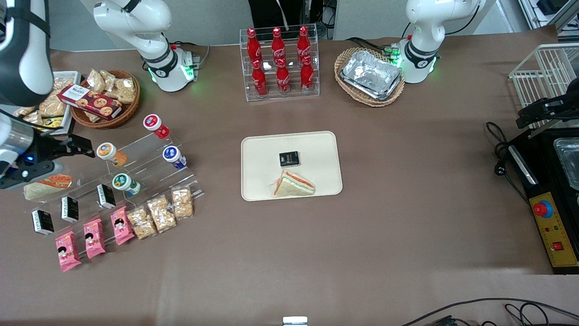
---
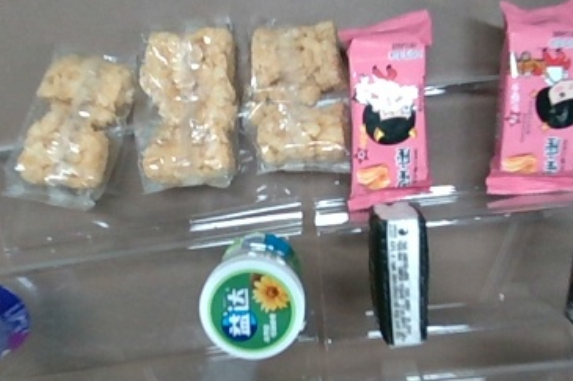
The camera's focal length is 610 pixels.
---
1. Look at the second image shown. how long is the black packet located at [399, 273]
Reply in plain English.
It comes to about 3.3 in.
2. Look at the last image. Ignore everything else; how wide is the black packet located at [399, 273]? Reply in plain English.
I'd put it at 1.3 in.
